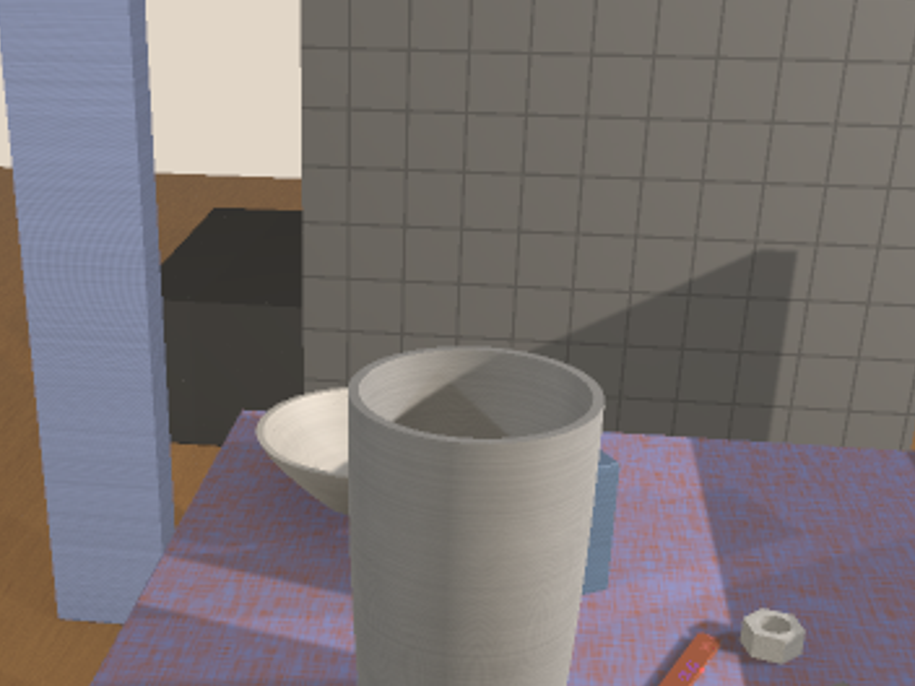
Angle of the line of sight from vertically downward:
70°
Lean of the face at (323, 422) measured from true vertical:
40°
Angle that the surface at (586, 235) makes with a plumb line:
0°
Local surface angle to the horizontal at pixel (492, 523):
89°
